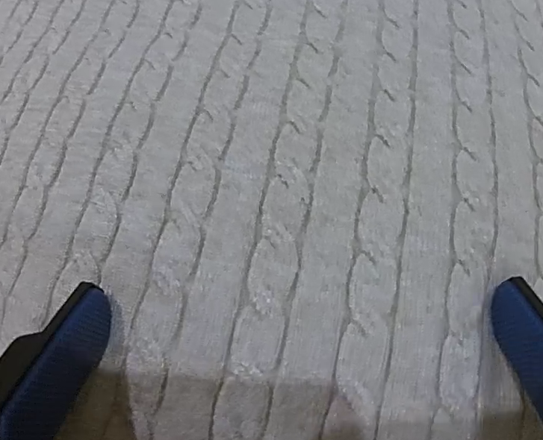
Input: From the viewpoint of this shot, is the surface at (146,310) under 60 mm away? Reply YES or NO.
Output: NO.
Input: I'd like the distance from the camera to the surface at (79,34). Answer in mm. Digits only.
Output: 166
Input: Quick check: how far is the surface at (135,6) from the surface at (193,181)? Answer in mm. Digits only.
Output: 92
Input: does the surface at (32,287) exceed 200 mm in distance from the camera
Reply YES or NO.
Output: NO.
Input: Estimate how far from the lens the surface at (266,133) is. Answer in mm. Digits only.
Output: 140
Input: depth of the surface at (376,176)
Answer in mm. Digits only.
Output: 131
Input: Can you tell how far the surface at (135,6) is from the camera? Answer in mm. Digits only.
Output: 171
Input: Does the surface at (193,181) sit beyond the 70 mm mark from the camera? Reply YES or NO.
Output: YES.
